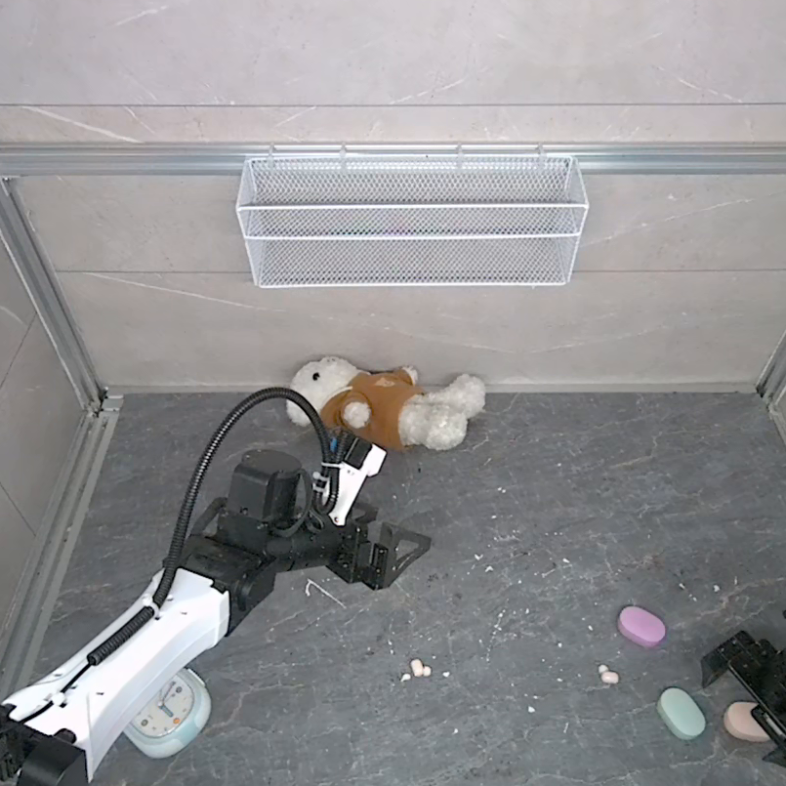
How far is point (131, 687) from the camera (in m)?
0.492
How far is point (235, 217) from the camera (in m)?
0.869
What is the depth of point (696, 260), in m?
1.078
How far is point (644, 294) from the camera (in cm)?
112.0
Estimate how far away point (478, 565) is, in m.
1.016
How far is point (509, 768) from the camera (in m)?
0.838
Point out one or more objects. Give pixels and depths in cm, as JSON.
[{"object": "purple earbud case", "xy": [638, 624], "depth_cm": 93.4}, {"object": "mint green earbud case", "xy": [678, 711], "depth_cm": 86.1}, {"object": "white teddy bear brown hoodie", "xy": [389, 407], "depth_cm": 108.3}, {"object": "white wire mesh basket", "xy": [315, 230], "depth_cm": 102.5}, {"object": "mint alarm clock", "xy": [169, 725], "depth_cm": 84.3}]
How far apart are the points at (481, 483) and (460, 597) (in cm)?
20.3
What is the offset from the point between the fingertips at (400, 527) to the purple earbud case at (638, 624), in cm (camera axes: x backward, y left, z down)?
-12.0, -31.2, 14.0
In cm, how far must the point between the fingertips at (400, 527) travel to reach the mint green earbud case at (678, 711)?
40.8
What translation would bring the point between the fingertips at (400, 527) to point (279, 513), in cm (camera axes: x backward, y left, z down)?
14.8, 11.3, -2.9
